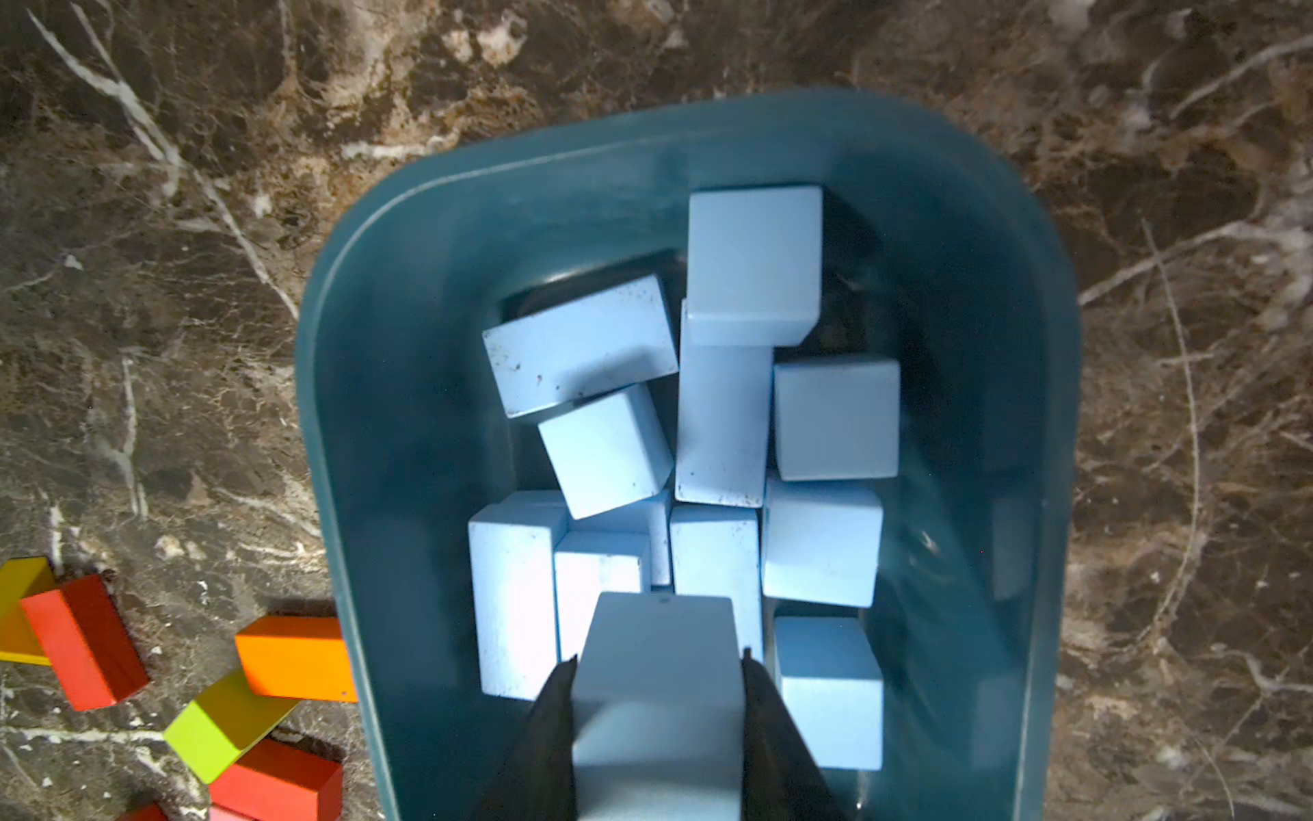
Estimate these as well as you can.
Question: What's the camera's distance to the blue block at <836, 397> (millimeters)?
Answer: 123

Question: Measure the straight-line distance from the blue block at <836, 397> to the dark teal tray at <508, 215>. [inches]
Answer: 4

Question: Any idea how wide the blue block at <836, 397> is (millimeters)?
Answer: 32

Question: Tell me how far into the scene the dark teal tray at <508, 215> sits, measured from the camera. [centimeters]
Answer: 11

